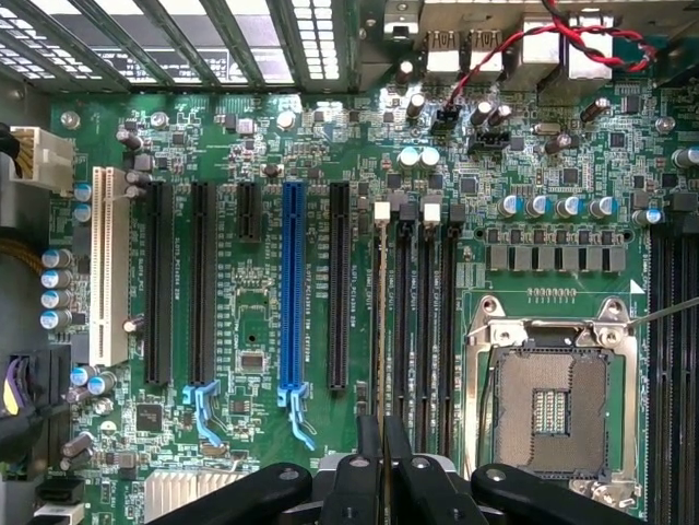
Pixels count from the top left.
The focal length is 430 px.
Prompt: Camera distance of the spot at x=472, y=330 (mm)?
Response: Roughly 194 mm

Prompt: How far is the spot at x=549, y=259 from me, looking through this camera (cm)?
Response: Roughly 18.9 cm

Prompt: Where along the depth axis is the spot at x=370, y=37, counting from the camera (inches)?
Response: Roughly 7.1 in

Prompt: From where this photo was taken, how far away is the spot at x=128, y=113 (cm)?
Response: Roughly 19.8 cm

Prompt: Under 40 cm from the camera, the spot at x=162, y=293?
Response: Yes

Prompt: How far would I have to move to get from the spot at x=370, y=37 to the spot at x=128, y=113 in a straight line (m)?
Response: Roughly 0.116 m

